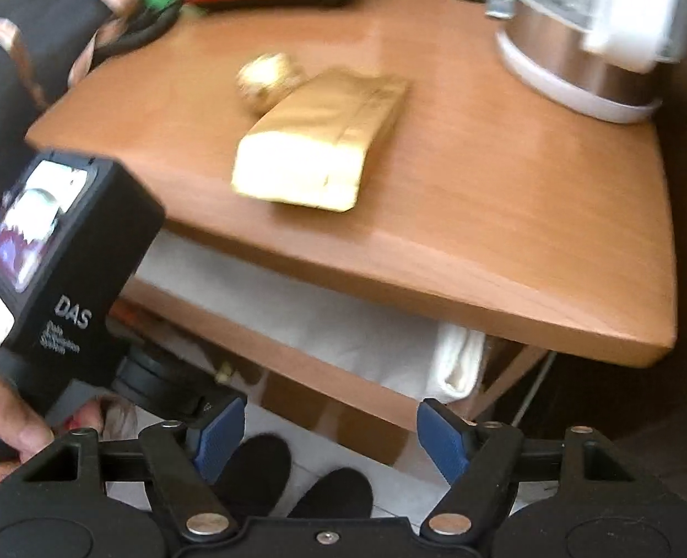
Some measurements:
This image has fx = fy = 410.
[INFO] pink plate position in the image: Pink plate not visible
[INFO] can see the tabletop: Yes
